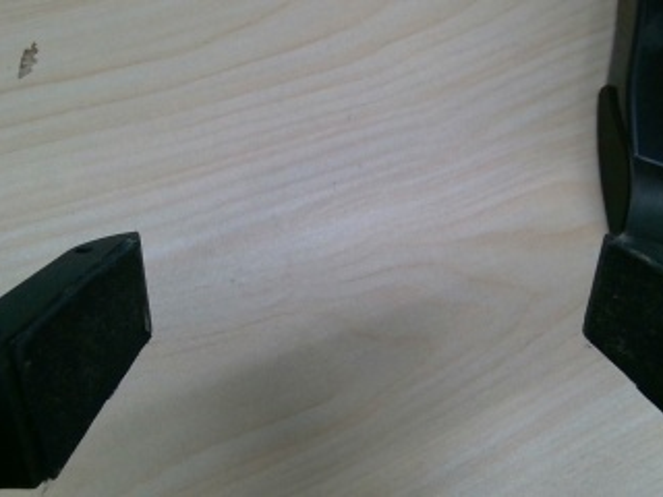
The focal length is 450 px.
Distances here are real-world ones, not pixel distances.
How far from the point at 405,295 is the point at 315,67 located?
0.091m

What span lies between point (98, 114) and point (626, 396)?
19.5cm

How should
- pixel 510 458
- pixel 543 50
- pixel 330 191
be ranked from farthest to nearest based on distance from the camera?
pixel 543 50 → pixel 330 191 → pixel 510 458

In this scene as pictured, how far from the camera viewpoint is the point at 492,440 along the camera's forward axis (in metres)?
0.128

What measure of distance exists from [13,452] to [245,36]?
155mm

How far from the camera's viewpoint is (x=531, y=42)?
0.177m

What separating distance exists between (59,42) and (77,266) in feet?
0.430

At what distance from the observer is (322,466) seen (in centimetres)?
12.4

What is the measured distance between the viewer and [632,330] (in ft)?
0.268

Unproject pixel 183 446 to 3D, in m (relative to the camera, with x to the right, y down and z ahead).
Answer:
(-0.041, 0.055, 0.124)

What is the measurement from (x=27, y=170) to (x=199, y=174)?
0.185 feet

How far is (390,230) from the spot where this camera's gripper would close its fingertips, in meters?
0.038

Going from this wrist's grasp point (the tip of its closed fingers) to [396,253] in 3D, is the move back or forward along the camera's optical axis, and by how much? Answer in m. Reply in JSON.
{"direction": "forward", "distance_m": 0.033}

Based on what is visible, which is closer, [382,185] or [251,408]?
[251,408]

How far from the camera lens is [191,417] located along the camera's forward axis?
126mm

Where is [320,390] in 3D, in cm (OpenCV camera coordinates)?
(-0.3, 4.1, 13.1)

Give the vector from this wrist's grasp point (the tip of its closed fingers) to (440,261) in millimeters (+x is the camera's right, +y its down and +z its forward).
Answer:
(24, -2, 33)

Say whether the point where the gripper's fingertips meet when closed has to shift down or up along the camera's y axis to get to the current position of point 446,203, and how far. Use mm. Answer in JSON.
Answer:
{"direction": "up", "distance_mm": 22}

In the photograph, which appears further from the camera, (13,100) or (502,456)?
(13,100)

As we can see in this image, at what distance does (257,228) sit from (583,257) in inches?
4.25

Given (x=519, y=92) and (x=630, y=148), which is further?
(x=519, y=92)

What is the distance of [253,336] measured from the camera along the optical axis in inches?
5.29

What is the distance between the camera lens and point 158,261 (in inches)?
5.53

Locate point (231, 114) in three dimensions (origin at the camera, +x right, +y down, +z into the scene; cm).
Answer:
(-3.6, -4.7, 15.9)

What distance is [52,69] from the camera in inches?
6.33

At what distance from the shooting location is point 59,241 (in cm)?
14.1

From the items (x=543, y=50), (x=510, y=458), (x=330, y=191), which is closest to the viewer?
(x=510, y=458)
